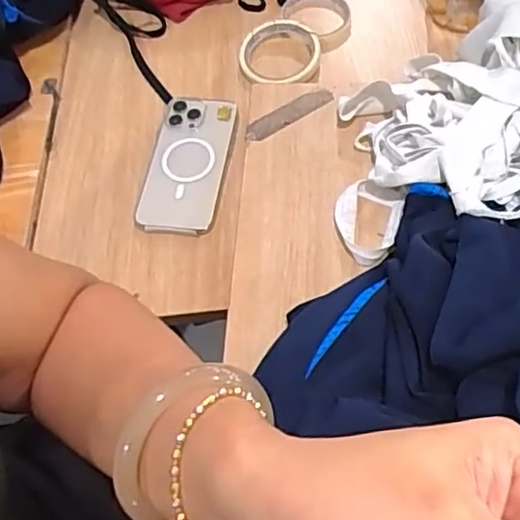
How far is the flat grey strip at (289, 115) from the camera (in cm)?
62.8
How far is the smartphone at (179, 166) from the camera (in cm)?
62.9
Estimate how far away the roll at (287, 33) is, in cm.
71.5
